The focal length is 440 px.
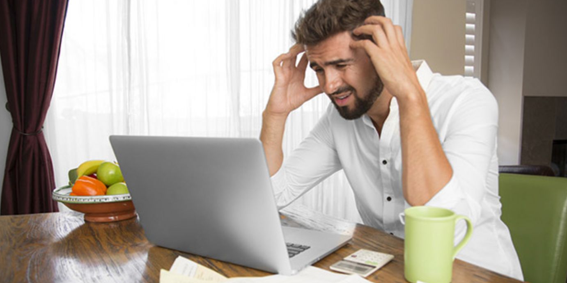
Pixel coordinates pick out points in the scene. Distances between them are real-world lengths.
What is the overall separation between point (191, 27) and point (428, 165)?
2.25 metres

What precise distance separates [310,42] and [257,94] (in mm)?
1790

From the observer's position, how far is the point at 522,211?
1175 millimetres

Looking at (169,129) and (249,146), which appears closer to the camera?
(249,146)

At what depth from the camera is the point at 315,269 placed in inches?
31.4

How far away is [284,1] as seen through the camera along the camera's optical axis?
3.12 meters

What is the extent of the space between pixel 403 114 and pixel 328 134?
0.53 metres

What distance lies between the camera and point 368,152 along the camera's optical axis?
1.40m

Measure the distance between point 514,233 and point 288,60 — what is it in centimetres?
86

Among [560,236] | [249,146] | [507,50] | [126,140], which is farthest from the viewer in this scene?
[507,50]

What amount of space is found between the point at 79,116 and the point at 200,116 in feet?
2.40

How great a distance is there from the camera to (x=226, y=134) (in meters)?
3.04

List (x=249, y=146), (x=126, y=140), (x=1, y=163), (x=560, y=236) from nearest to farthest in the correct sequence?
(x=249, y=146)
(x=126, y=140)
(x=560, y=236)
(x=1, y=163)

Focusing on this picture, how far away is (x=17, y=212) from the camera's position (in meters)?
2.47

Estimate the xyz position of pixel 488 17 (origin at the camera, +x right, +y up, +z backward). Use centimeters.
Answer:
(211, 128, -454)

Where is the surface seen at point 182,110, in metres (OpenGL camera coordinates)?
(-0.65, 0.20, -2.88)

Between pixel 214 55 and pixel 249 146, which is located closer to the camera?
pixel 249 146

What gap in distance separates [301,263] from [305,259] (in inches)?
0.9

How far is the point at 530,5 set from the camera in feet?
14.1

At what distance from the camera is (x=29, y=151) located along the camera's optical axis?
2.44m

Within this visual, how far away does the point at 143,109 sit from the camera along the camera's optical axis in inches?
109

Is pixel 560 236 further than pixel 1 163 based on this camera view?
No

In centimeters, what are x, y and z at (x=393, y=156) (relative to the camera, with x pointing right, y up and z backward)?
(32, -4, -129)
